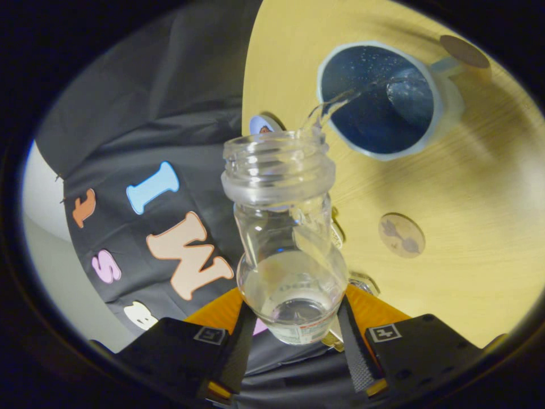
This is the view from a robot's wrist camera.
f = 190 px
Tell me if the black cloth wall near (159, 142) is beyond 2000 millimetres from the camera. No.
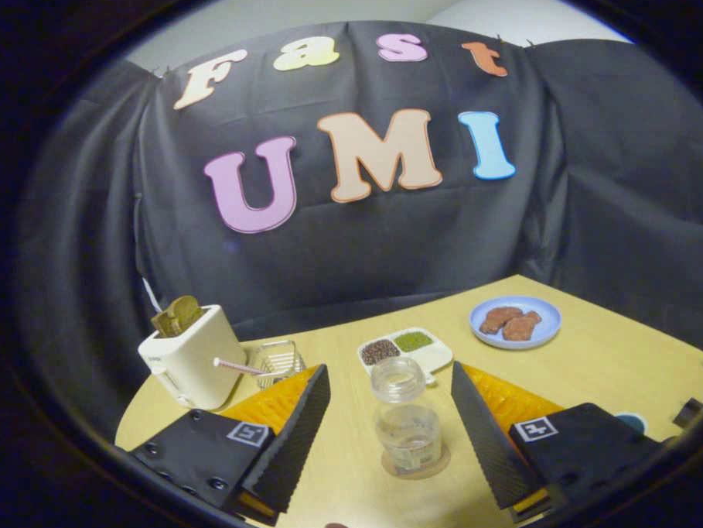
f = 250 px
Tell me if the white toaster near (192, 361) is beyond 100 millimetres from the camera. Yes.
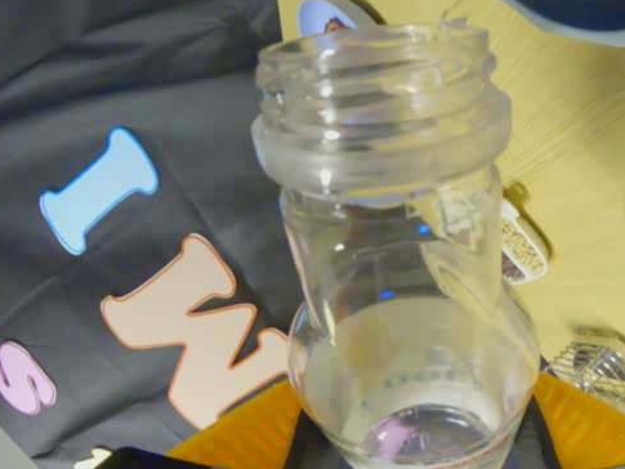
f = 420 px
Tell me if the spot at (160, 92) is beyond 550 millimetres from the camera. Yes.
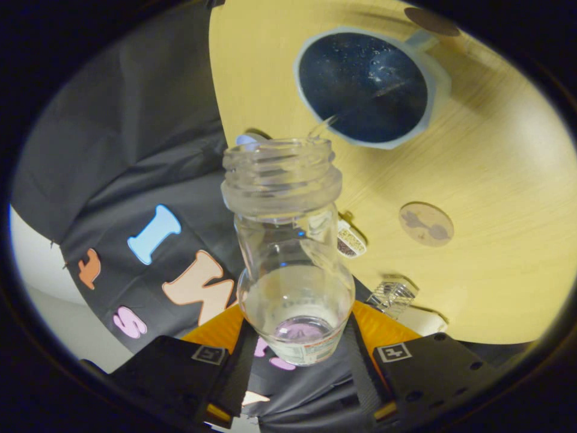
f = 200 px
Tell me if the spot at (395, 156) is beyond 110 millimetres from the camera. Yes.
